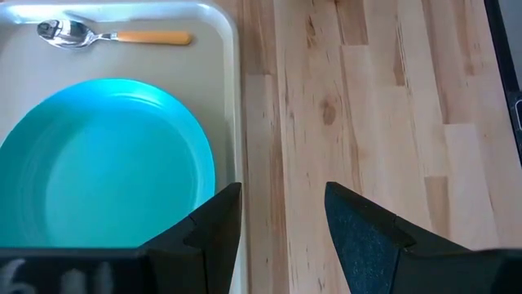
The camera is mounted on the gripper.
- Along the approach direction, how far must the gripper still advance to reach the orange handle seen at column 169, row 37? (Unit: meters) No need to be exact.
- 0.29m
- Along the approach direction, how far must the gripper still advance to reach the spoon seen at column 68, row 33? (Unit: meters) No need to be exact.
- 0.27m
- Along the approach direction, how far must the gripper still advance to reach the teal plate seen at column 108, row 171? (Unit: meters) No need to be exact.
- 0.20m
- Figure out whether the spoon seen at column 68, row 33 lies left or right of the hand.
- left
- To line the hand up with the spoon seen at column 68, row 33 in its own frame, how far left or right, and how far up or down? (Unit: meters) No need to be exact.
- 0.26m to the left, 0.08m up
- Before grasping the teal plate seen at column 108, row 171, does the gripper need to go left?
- yep
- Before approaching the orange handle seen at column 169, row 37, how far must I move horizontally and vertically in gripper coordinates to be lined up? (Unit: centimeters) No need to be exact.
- 14cm to the left, 8cm up
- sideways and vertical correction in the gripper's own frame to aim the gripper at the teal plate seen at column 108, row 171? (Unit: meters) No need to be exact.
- 0.20m to the left, 0.08m down
